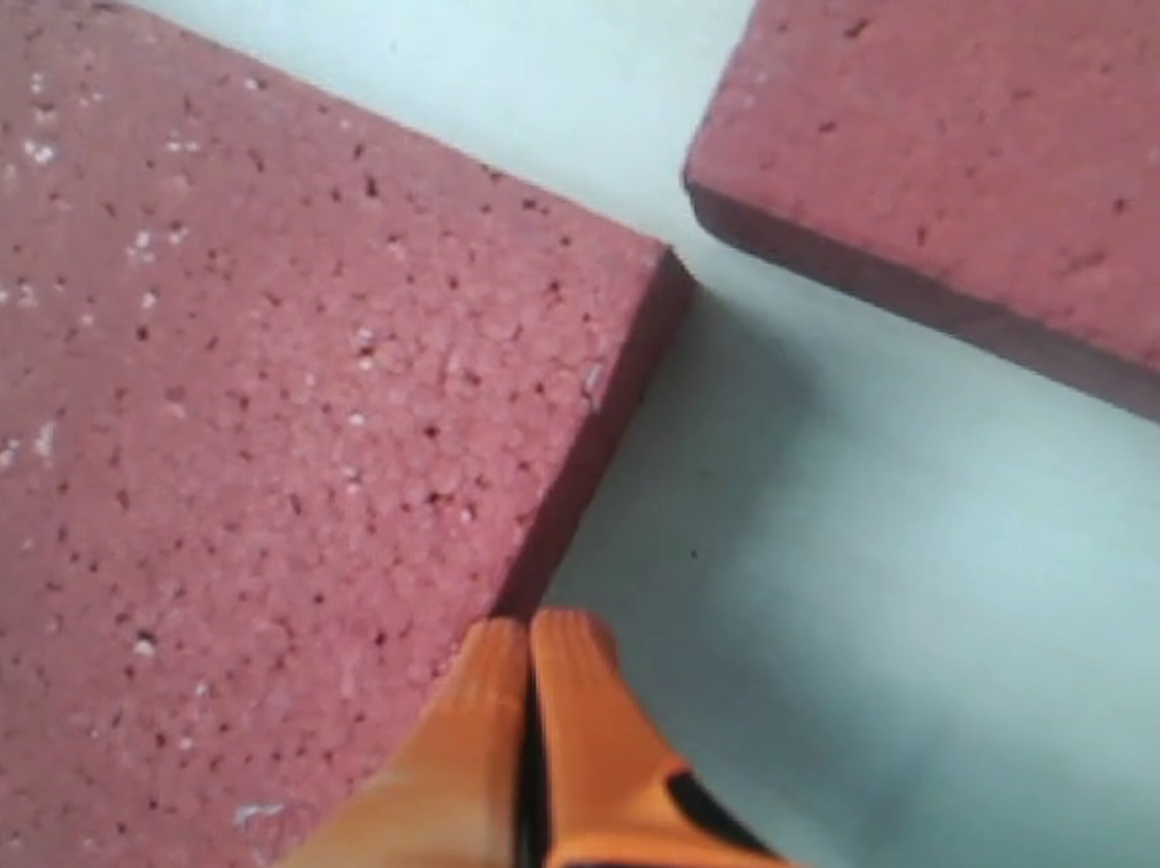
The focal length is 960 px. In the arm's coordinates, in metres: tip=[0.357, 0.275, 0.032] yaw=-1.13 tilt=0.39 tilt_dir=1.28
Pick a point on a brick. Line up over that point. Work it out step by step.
Brick: pixel (282, 380)
Spot straight below the gripper: (602, 599)
Offset right in the image ≈ -0.033 m
Offset up in the image ≈ 0.037 m
Image right, in the arm's axes = (cos(yaw), sin(yaw)) = (cos(-1.13), sin(-1.13)) = (0.427, -0.904)
Image up, in the arm's axes = (-sin(yaw), cos(yaw)) = (0.904, 0.427)
Move = offset right × image right + offset up × image up = -0.033 × (0.427, -0.904) + 0.037 × (0.904, 0.427) = (0.019, 0.046) m
New position = tip + move = (0.357, 0.275) + (0.019, 0.046) = (0.376, 0.321) m
Distance to move = √(0.019² + 0.046²) = 0.050 m
Lined up already (within 0.02 m)? 0.050 ≥ 0.02, so no
